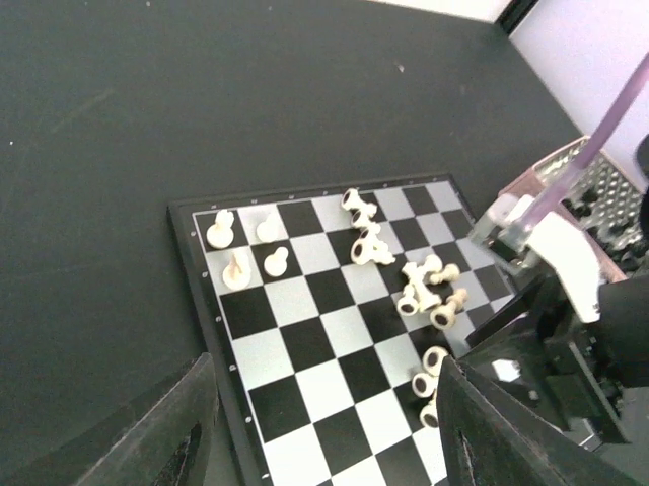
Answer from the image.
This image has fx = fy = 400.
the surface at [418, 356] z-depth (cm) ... 29.1
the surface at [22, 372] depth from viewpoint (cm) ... 21.4
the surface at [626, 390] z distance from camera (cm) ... 21.1
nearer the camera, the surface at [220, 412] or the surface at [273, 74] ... surface at [220, 412]
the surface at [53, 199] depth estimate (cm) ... 26.4
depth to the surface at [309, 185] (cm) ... 33.3
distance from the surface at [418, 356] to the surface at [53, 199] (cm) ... 27.6
